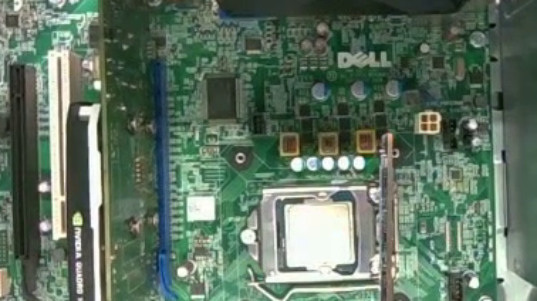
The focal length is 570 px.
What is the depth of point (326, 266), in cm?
27.0
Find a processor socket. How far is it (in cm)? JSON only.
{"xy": [314, 230], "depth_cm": 27.0}
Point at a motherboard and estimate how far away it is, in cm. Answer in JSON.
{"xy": [185, 149], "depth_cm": 27.2}
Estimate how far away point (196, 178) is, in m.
0.272
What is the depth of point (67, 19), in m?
0.268
